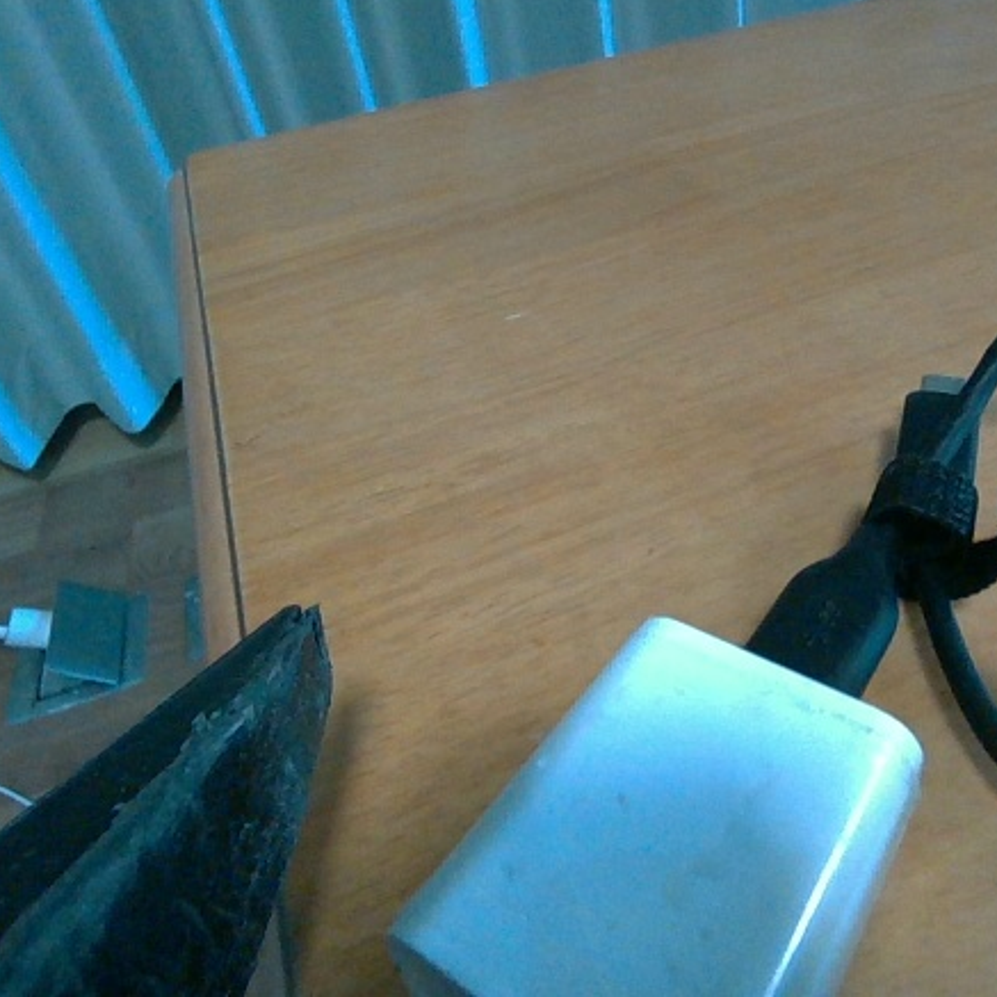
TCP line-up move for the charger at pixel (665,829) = Left: 0.2 cm; down: 0.8 cm
